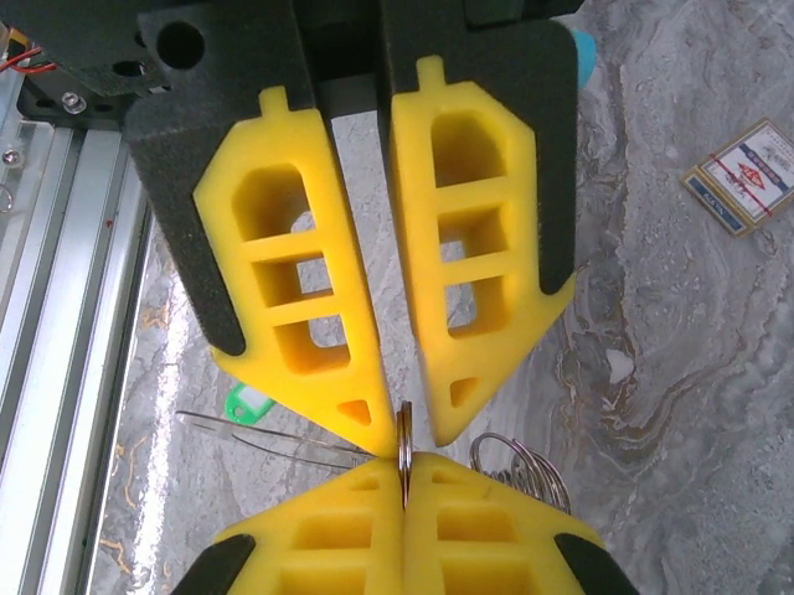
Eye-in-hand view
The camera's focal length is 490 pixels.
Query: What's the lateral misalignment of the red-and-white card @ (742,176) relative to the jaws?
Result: 9.7in right
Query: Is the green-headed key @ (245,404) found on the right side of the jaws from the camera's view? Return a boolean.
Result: false
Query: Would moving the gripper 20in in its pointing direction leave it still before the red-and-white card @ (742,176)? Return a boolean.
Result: false
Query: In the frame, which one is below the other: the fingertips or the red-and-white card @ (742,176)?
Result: the fingertips
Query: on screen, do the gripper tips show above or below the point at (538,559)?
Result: above
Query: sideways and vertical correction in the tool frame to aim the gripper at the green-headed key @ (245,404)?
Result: 3.3in left, then 3.7in down
